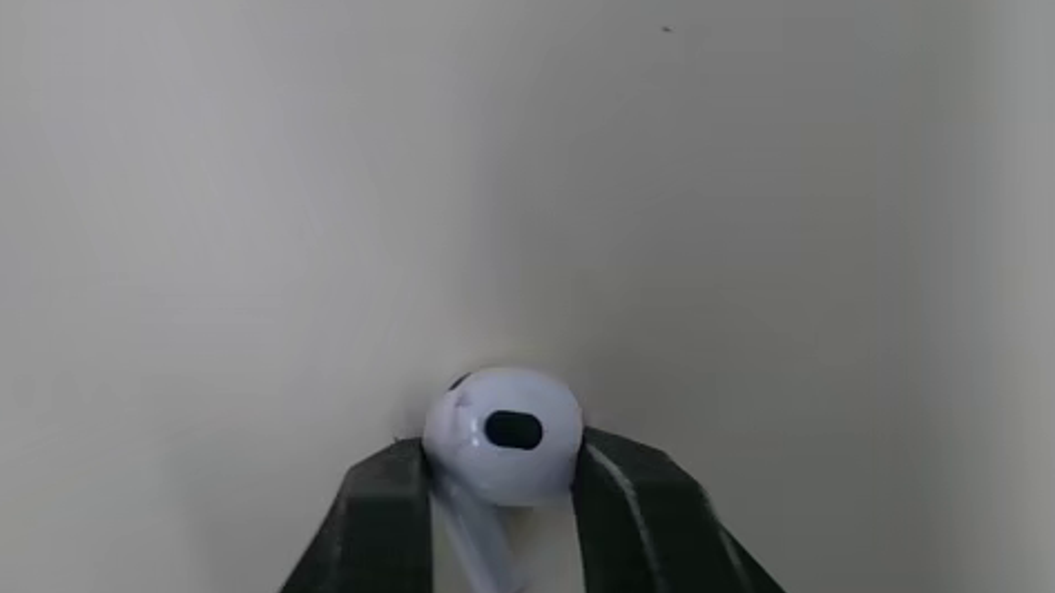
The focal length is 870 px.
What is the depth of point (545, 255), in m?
0.10
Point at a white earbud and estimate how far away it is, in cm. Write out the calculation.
Location: (502, 438)
Edge pixels: (455, 545), (535, 373)
Span in the image = √((535 - 455)² + (545 - 373)²) = 190 px
True span ≈ 2.2 cm
Distance = focal length × true span / span in the image = 870 × 2.2 / 190 = 10.1 cm
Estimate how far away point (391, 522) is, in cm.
7.6
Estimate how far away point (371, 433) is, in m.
0.11
